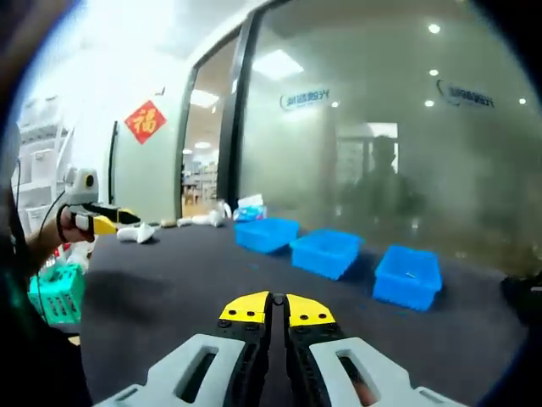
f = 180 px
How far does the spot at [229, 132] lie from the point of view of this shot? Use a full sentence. The depth of the spot at [229, 132] is 0.887 meters.
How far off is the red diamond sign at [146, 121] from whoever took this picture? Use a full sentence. The distance between the lens and the red diamond sign at [146, 121] is 1.190 meters.
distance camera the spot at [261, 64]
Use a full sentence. The spot at [261, 64] appears at a camera distance of 0.764 meters.
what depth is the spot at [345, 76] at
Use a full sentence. The spot at [345, 76] sits 0.504 meters from the camera.
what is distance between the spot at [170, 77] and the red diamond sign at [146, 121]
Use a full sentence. Between the spot at [170, 77] and the red diamond sign at [146, 121], the distance is 0.548 meters.
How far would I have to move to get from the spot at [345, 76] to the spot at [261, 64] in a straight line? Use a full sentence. Measured in 3D, the distance from the spot at [345, 76] to the spot at [261, 64] is 0.542 meters.
